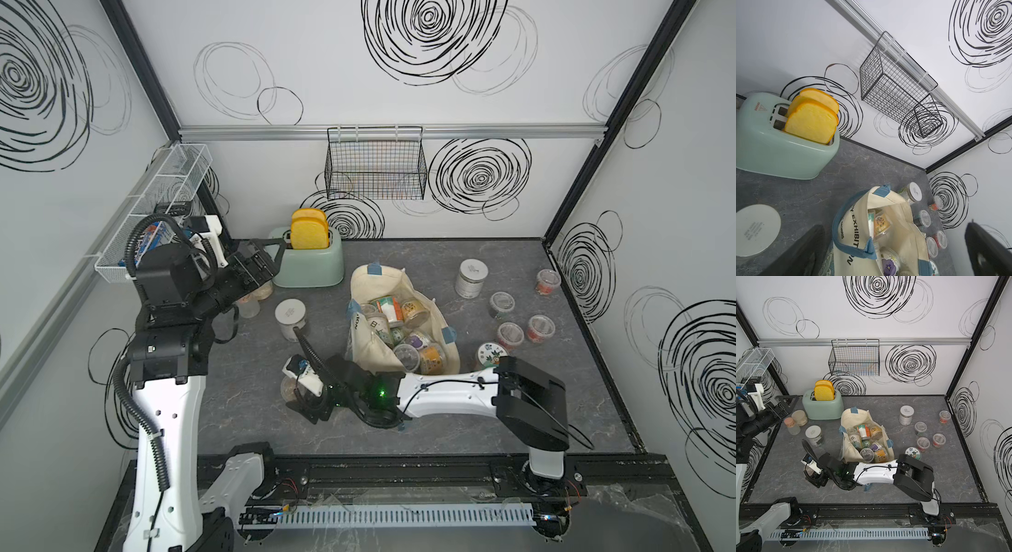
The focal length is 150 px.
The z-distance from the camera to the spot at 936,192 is 97.4 cm.
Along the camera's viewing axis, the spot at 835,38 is 47.4 cm out.
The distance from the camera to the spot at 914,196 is 65.5 cm.
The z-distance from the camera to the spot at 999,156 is 73.3 cm.
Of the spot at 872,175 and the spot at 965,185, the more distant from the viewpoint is the spot at 965,185.
